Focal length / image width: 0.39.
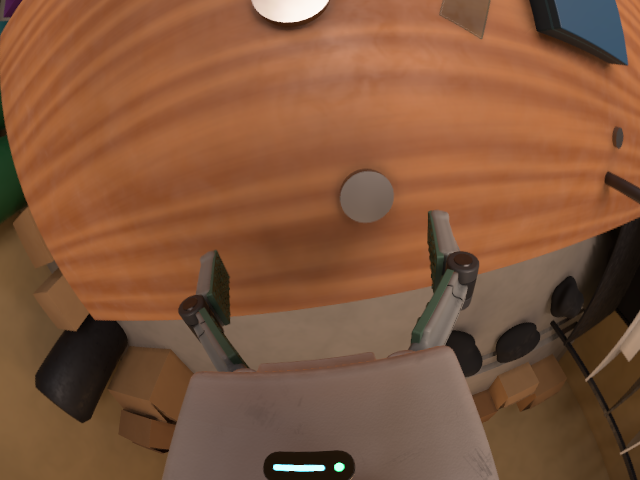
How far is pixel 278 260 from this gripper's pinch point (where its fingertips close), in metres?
0.149

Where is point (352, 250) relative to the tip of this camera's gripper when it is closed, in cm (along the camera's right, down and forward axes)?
(3.7, 0.9, 13.2)

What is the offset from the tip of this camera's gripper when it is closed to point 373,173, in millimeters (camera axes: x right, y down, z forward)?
(51, -69, 75)

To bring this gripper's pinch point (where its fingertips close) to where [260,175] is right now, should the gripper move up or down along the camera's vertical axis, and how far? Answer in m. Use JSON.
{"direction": "up", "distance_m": 0.070}

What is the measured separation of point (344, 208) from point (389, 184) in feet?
0.171

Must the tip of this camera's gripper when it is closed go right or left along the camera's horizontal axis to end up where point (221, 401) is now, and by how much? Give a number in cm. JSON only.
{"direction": "left", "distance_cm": 2.7}

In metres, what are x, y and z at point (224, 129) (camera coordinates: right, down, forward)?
(-0.095, -0.110, 0.218)

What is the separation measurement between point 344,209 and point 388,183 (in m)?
0.052

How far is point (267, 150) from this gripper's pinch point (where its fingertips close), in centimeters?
12.9

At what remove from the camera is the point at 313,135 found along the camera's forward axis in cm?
22.5

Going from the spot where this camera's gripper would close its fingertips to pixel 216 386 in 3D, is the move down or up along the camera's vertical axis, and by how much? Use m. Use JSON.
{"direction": "down", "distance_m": 0.036}

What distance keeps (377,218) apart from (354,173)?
0.178 ft

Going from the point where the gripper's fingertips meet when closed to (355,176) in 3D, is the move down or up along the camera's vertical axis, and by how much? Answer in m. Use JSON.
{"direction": "up", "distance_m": 0.066}

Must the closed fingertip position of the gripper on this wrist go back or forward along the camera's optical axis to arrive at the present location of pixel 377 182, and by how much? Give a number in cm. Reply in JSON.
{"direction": "forward", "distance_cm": 7.9}

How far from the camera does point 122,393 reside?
4.212 ft

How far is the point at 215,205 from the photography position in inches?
10.21

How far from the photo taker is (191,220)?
0.879 ft

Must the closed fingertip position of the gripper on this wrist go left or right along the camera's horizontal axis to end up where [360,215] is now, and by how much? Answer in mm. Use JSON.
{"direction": "right", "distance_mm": 41}

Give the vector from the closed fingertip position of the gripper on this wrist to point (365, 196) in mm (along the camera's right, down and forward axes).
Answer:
(45, -48, 87)

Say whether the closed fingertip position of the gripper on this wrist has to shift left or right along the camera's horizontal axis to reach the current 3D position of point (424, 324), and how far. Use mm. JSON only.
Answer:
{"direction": "right", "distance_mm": 35}
